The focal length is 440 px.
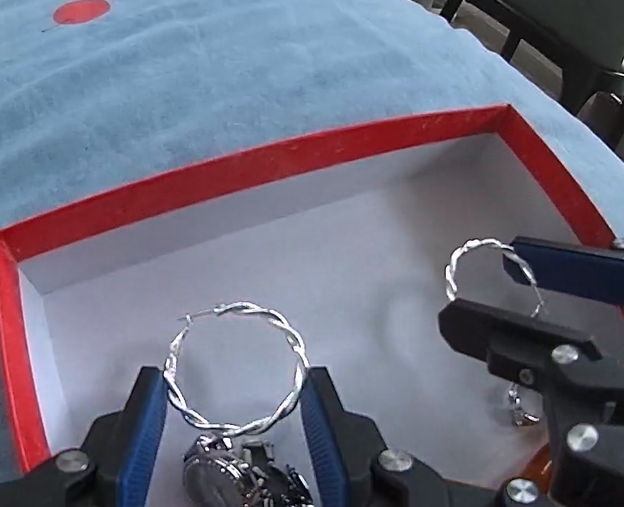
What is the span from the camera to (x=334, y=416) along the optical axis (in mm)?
96

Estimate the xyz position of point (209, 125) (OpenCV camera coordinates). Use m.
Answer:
(-0.045, -0.057, 0.186)

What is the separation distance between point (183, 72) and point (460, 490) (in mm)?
217

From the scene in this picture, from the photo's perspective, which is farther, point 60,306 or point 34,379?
point 60,306

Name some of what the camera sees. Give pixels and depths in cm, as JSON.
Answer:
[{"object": "bedspread", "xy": [98, 105], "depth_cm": 18.4}, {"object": "box", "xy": [5, 325], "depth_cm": 8.6}, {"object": "watch", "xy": [241, 485], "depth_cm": 9.7}]

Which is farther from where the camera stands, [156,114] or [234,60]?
[234,60]

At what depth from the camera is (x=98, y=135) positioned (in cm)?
17.3

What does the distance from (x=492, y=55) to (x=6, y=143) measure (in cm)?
36.2

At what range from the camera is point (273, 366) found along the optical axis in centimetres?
13.0

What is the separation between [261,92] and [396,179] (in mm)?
83

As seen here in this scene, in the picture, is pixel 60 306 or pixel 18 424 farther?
pixel 60 306

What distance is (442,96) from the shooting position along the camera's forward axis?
238 millimetres

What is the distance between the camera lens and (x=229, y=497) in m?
0.097

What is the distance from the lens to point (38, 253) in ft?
0.359

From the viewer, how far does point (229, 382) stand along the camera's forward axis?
0.125m

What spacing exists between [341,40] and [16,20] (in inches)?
9.48

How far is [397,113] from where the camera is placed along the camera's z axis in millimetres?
216

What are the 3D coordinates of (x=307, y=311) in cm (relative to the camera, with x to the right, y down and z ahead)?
(-0.1, 1.9, 14.3)
